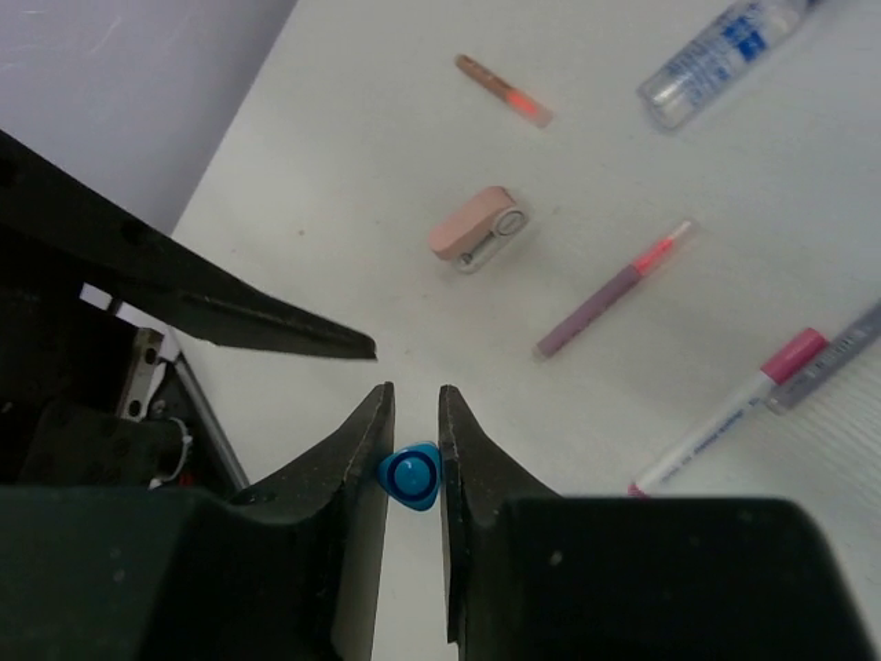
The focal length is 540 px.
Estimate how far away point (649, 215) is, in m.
0.325
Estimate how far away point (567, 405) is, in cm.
33.2
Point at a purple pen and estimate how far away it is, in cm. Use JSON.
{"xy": [665, 247], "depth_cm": 31.0}
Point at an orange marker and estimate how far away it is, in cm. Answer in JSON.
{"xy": [518, 102], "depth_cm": 40.1}
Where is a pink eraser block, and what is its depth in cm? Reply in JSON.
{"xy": [463, 230], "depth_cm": 36.3}
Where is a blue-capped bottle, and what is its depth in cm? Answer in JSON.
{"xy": [750, 26], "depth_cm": 29.3}
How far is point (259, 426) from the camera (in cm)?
51.3
